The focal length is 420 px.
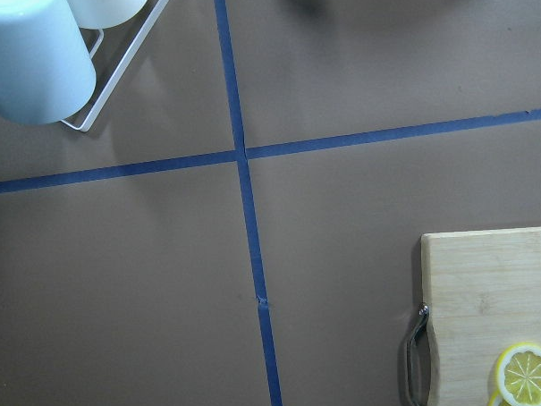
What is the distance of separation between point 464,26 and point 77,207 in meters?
0.39

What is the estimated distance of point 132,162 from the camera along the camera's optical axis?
37.0 centimetres

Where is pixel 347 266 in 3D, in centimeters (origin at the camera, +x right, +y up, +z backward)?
(7.0, -5.8, -38.0)

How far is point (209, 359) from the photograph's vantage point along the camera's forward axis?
0.38 meters

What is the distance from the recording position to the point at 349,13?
1.231ft

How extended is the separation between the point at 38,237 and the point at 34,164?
65 millimetres

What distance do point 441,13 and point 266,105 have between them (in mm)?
180

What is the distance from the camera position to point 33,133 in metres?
0.37

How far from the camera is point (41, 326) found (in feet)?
1.21

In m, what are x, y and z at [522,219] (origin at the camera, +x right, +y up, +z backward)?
(0.234, -0.015, -0.386)

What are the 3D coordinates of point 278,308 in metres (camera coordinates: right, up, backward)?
(0.007, -0.097, -0.378)

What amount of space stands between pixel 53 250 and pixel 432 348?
1.153ft

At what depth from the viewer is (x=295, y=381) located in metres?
0.38

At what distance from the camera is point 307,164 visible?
0.38 meters

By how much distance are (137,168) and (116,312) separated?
13.0cm

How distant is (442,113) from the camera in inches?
14.99

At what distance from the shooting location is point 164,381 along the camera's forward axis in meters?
0.38

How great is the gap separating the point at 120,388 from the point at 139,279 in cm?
10.1
